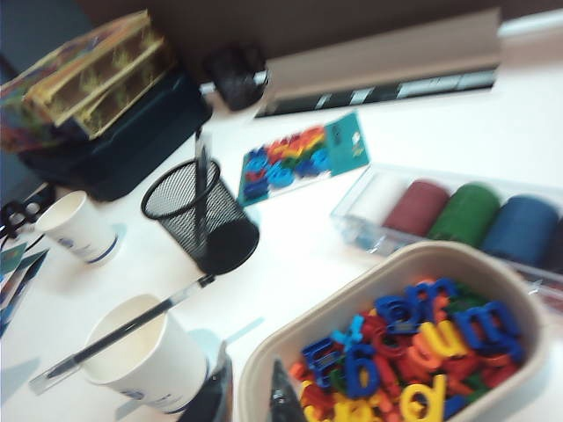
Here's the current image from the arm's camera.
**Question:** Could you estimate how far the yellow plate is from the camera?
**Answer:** not in this picture

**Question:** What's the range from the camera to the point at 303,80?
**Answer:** 0.688 m

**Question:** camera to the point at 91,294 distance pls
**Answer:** 0.507 m

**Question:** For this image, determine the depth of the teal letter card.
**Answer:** 0.514 m

